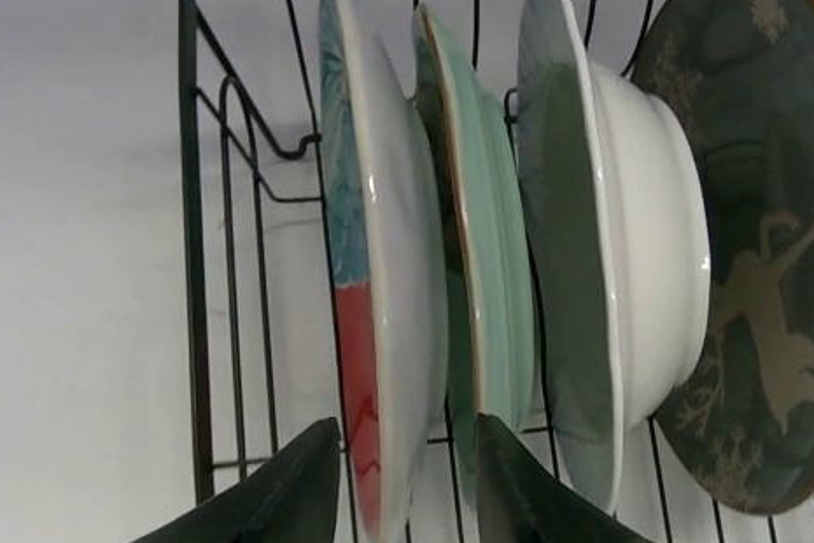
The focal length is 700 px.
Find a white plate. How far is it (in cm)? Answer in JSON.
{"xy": [378, 179], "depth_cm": 16.8}
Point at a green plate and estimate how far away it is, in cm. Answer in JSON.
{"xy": [748, 53], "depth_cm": 23.9}
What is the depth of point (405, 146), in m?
0.187
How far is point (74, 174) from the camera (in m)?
0.378
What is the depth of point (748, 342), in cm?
27.8
